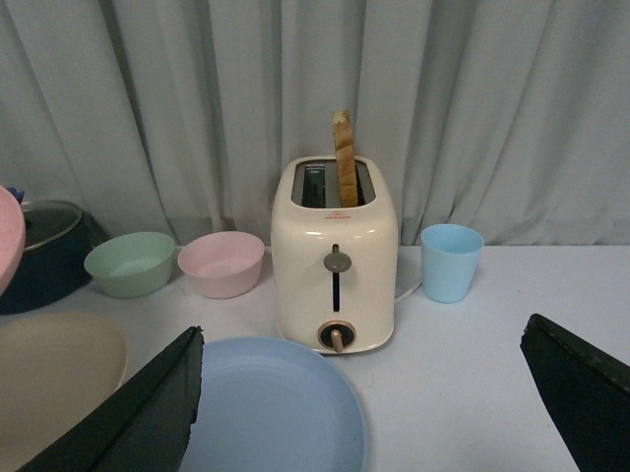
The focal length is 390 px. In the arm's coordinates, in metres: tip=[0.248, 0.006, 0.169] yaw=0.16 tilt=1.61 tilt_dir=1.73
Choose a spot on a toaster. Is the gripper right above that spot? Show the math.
Toaster: at (335, 251)
Where the gripper would land: below the picture
Offset right in the picture ≈ 0.006 m
Offset up in the picture ≈ 0.233 m
Picture right, in the arm's axes = (cos(yaw), sin(yaw)) = (cos(0.16), sin(0.16)) = (0.987, 0.159)
Picture up, in the arm's axes = (-sin(yaw), cos(yaw)) = (-0.159, 0.987)
Move = offset right · picture right + offset up · picture up = 0.006 · (0.987, 0.159) + 0.233 · (-0.159, 0.987) = (-0.031, 0.231) m
Target = tip + move = (0.248, 0.006) + (-0.031, 0.231) = (0.217, 0.237) m
Length of the move = √((-0.031)² + 0.231²) = 0.233 m
Lined up (within 0.02 m)? 0.233 ≥ 0.02, so no
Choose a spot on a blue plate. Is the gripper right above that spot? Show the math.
Blue plate: at (271, 408)
Where the gripper would land: below the picture
Offset right in the picture ≈ -0.058 m
Offset up in the picture ≈ 0.179 m
Picture right, in the arm's axes = (cos(yaw), sin(yaw)) = (cos(0.16), sin(0.16)) = (0.987, 0.159)
Picture up, in the arm's axes = (-sin(yaw), cos(yaw)) = (-0.159, 0.987)
Move = offset right · picture right + offset up · picture up = -0.058 · (0.987, 0.159) + 0.179 · (-0.159, 0.987) = (-0.086, 0.167) m
Target = tip + move = (0.248, 0.006) + (-0.086, 0.167) = (0.162, 0.173) m
Length of the move = √((-0.086)² + 0.167²) = 0.188 m
Lined up (within 0.02 m)? 0.188 ≥ 0.02, so no
